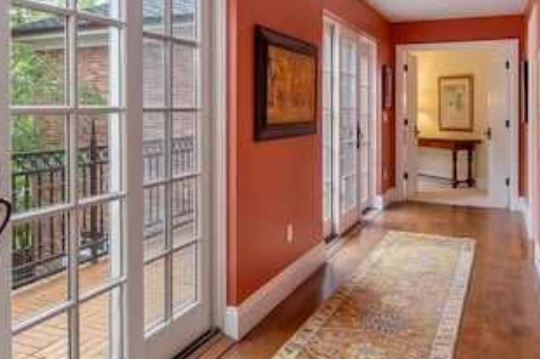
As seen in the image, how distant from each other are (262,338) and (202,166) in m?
0.99

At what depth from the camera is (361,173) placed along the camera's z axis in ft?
20.2

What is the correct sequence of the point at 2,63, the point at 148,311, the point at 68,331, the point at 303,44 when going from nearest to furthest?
the point at 2,63 → the point at 68,331 → the point at 148,311 → the point at 303,44

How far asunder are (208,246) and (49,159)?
1260mm

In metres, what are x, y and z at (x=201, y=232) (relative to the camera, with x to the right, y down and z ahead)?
(-0.36, 0.27, 2.80)

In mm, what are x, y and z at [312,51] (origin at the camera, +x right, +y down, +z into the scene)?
(309, -951, 3917)

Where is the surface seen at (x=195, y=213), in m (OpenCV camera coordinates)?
(-0.38, 0.17, 2.75)

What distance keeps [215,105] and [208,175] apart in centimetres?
37

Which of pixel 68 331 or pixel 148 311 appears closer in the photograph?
pixel 68 331

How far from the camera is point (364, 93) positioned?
6.09 meters

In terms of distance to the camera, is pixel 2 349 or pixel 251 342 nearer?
pixel 2 349

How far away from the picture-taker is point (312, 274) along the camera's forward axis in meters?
4.09

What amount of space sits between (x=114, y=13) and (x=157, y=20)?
38 centimetres

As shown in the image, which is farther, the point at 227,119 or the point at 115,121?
the point at 227,119

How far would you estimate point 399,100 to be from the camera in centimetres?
702

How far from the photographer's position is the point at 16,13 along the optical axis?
1.57m

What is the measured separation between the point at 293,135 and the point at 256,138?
579mm

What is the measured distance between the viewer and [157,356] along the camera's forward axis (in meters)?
2.53

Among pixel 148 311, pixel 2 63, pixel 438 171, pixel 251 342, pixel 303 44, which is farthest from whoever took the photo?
pixel 438 171

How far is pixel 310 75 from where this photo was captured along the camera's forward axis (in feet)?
12.7

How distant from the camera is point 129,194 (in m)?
2.14

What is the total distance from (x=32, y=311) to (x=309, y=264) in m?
2.52

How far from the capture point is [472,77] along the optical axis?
849 cm
